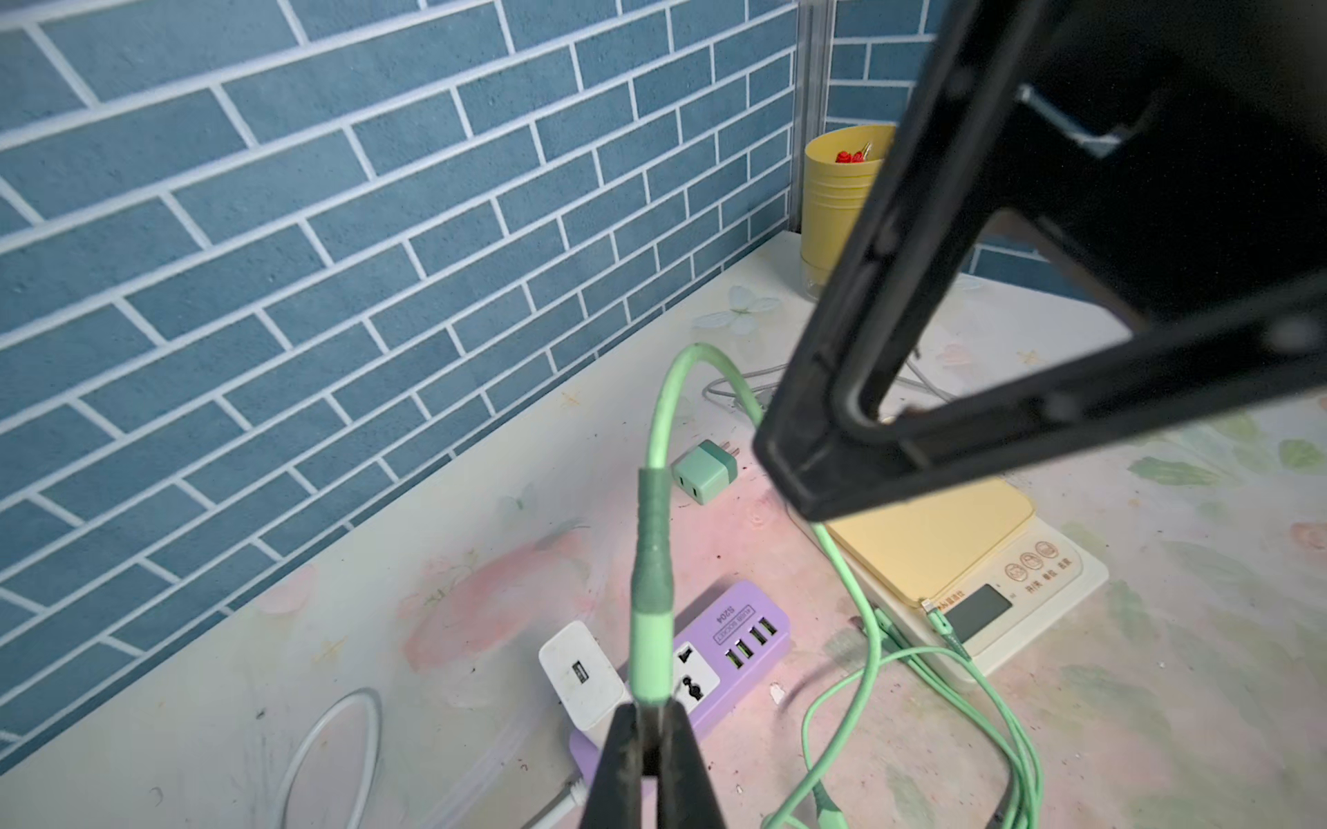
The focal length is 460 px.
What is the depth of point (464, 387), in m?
0.512
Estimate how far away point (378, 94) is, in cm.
36.0
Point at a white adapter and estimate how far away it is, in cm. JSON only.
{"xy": [582, 675], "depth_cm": 26.2}
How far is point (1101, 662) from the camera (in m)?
0.297
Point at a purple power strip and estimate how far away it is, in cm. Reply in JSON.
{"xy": [726, 634], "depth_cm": 31.7}
